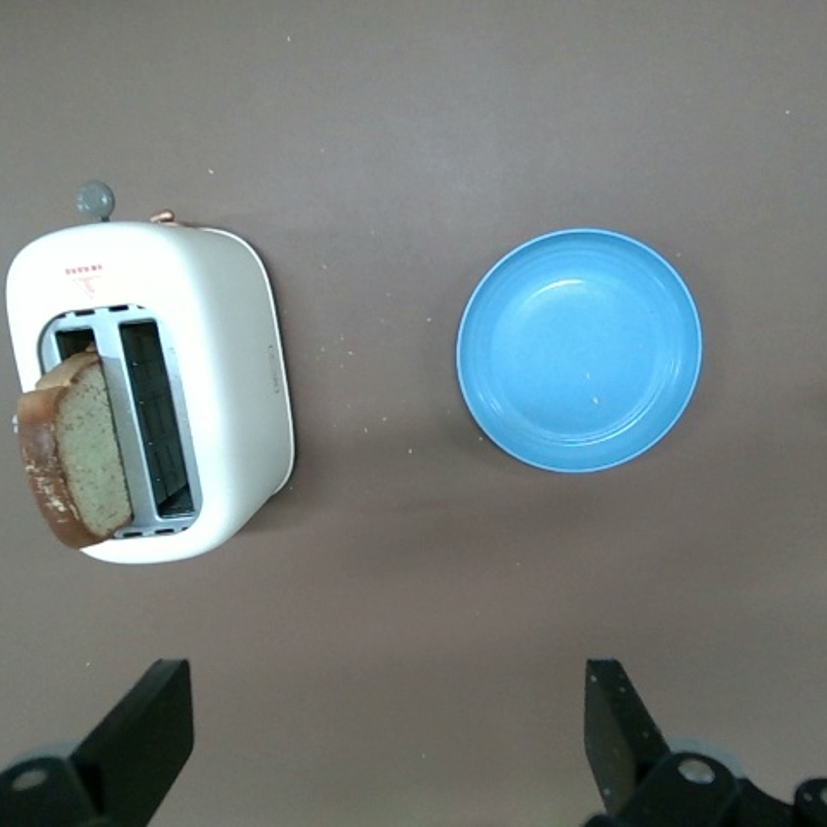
1. Homework: given the wrist camera view, must the robot's hand move up or down to point directly at the blue plate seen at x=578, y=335?
Up
2. How far apart sideways are the gripper tips and the white toaster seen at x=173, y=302, and in what direction?
5.9 in left
3. side-to-side offset of the blue plate from fingertips
5.1 in right
4. What lateral and vertical jog brings the TCP onto the line toward the slice seen at x=66, y=417?
7.7 in left; 1.8 in up
5. Along the direction of approach, how far does the white toaster lie ahead of the tips?
10.1 in
6. What's the range from the camera to the slice seen at x=66, y=417?
14.7 in
